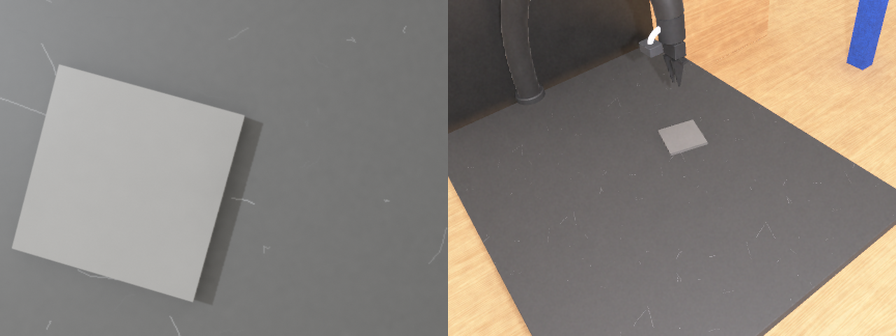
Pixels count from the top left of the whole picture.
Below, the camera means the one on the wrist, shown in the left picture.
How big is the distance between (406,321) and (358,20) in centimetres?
16.2

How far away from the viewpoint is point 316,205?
0.23 m

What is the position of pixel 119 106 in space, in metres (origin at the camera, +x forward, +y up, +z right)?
(0.228, 0.032, -0.055)

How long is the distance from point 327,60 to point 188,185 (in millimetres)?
99

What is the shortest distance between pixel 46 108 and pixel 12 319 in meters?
0.12

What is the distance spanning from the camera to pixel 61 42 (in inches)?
9.36

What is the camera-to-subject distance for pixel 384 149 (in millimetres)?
226

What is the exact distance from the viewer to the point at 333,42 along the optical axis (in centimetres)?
22.6

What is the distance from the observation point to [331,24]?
22.6 centimetres

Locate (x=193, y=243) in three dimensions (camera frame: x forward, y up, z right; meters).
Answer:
(0.227, -0.040, -0.016)

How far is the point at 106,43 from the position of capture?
0.24 meters

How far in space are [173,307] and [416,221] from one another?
0.456 ft

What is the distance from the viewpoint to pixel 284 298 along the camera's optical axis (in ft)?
0.76

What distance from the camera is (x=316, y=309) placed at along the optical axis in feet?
0.76
